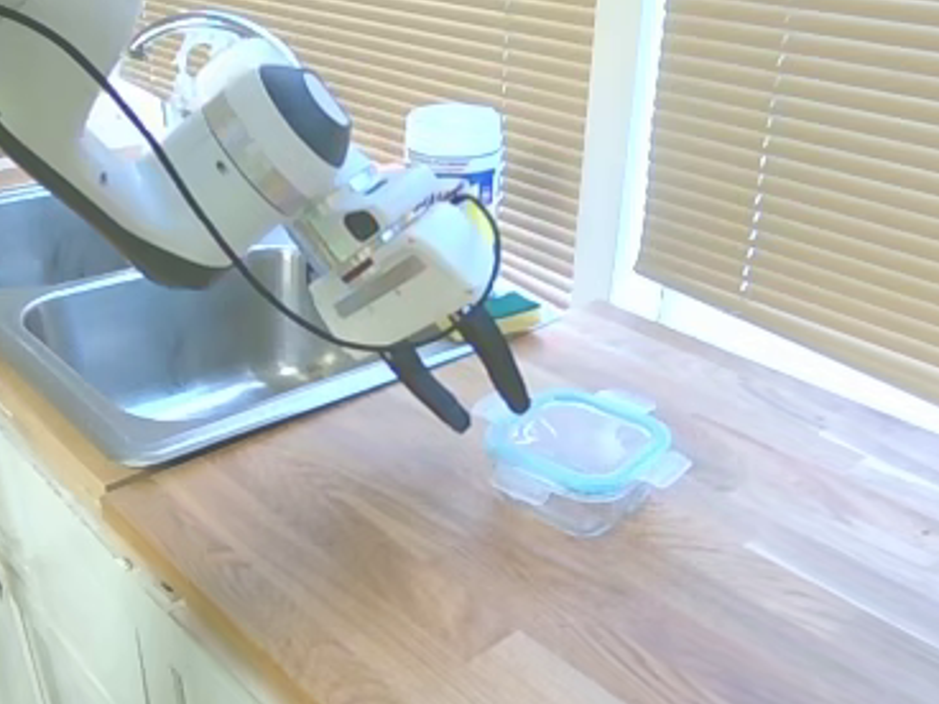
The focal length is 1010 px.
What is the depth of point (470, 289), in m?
0.727
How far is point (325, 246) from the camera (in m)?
0.768
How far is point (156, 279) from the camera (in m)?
0.698
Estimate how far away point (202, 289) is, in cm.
72.3
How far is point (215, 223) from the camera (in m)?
0.678
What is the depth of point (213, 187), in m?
0.667
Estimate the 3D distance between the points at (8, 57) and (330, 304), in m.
0.398
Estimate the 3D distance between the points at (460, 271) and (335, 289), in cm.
15.3
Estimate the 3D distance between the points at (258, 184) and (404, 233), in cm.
11.3
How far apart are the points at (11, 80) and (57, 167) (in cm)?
8.0
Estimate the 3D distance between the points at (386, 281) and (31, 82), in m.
0.335
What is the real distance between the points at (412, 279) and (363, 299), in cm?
7.5
